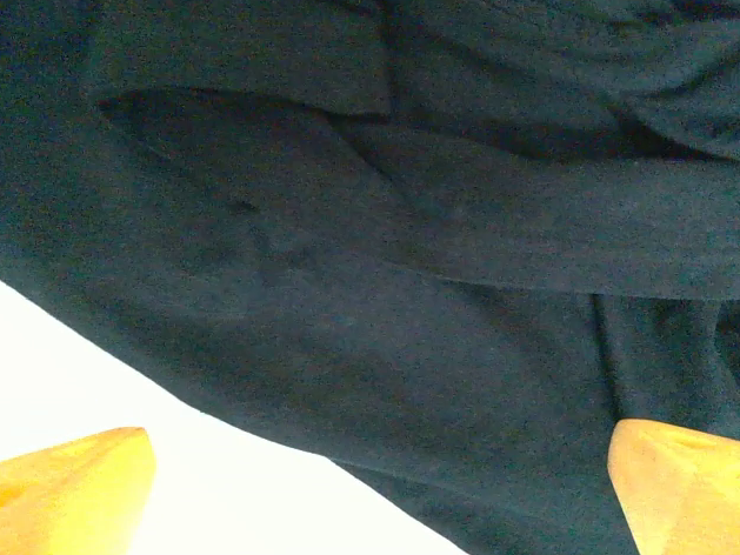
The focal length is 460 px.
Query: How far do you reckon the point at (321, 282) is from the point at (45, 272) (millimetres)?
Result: 91
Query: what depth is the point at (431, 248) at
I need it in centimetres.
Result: 16.2
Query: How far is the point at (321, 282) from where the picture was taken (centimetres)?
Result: 17.1
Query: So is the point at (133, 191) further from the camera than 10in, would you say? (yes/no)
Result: no
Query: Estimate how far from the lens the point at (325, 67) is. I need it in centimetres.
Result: 15.4
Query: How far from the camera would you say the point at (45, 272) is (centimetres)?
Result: 14.8
